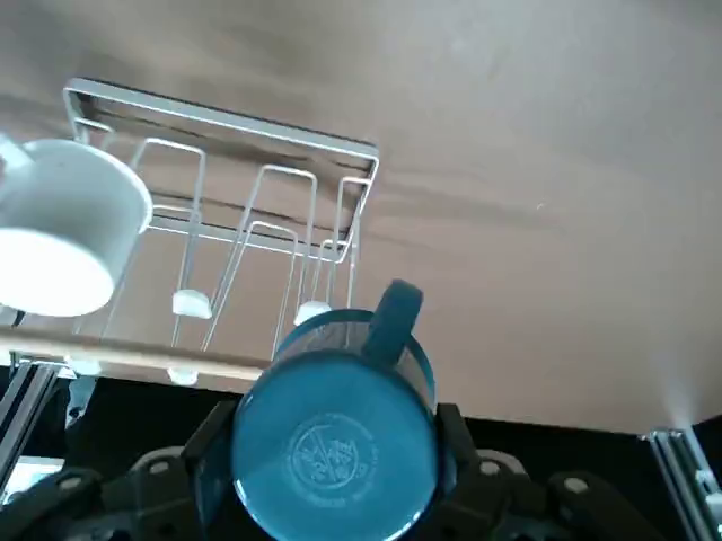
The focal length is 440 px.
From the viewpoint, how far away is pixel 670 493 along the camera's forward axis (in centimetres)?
87.9

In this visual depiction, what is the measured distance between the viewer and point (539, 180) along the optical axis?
374 millimetres

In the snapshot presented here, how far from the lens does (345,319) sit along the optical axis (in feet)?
0.551

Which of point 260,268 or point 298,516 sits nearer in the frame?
point 298,516

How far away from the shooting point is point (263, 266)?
465 millimetres

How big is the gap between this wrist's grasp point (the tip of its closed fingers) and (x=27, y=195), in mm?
181

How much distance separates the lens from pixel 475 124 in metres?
0.331

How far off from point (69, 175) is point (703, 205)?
19.27 inches

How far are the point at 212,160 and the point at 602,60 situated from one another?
0.297 meters

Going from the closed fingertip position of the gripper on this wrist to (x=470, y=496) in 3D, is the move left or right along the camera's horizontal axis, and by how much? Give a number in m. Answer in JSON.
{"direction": "right", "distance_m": 0.031}

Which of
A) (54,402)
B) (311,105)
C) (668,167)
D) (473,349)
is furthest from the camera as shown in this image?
(54,402)

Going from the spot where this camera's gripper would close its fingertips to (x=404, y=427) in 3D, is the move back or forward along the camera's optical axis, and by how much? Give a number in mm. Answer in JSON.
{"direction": "back", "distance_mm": 25}

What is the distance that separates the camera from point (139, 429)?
0.702 metres

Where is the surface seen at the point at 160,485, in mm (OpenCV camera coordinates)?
(-45, 46, 96)

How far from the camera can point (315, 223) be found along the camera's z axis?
1.365ft

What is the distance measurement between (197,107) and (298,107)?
0.242 ft

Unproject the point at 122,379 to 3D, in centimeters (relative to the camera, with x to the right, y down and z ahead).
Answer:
(-40.7, 17.4, 73.5)

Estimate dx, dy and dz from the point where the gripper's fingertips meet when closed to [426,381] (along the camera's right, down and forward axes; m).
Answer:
(0.032, -0.012, 0.004)

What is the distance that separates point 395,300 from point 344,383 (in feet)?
0.113

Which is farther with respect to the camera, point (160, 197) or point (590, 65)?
point (160, 197)

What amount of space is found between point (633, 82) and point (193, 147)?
32.9cm

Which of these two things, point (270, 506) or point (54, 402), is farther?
point (54, 402)

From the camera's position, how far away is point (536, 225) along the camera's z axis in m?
0.417

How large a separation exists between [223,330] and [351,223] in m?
0.261

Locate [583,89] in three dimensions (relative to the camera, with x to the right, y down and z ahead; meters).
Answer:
(0.157, -0.133, 0.308)

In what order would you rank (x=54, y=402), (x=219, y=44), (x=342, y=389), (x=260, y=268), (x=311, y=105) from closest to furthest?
1. (x=342, y=389)
2. (x=219, y=44)
3. (x=311, y=105)
4. (x=260, y=268)
5. (x=54, y=402)

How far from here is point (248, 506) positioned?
0.135 metres
